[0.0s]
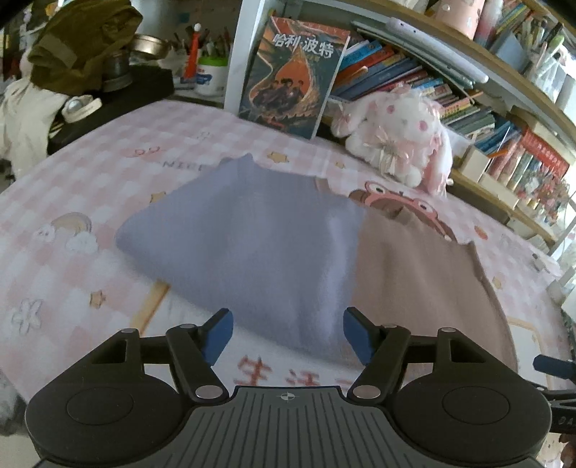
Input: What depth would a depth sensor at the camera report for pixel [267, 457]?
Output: approximately 3.9 cm
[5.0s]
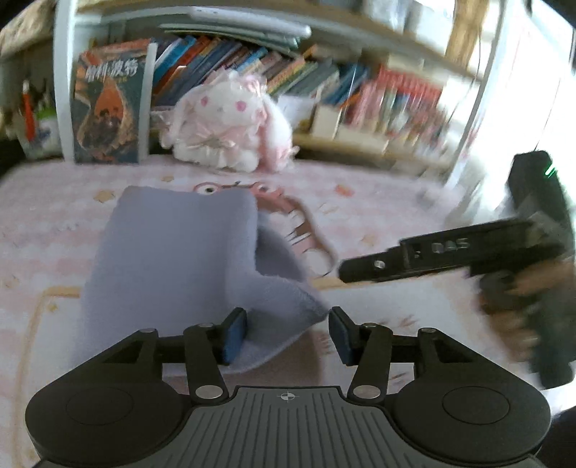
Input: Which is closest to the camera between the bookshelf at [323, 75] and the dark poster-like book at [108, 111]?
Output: the dark poster-like book
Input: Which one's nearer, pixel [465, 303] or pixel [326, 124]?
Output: pixel [465, 303]
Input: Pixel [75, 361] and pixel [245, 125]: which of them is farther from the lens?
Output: pixel [245, 125]
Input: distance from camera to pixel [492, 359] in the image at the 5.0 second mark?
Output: approximately 24.0 cm
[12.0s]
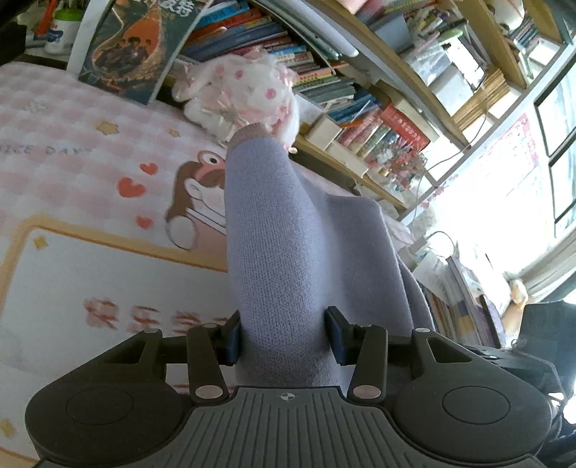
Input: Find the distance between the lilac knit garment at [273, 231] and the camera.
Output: approximately 12.9 cm
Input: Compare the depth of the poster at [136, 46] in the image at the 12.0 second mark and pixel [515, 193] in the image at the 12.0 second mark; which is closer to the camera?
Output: the poster at [136, 46] in the image at the 12.0 second mark
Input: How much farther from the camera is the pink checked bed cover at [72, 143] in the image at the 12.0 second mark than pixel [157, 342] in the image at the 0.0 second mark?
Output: 14.3 cm
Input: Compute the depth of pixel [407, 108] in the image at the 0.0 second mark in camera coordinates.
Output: approximately 38.0 cm
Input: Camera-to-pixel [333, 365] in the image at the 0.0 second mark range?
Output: approximately 18.9 cm
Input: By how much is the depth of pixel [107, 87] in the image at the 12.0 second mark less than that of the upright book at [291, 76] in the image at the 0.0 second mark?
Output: 11.0 cm
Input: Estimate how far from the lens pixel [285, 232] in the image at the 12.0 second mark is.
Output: approximately 12.9 cm
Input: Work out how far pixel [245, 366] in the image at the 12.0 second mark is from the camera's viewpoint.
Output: approximately 11.2 cm
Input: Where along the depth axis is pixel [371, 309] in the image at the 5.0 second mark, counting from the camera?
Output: approximately 27.6 cm
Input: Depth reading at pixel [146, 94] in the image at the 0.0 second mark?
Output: approximately 46.8 cm
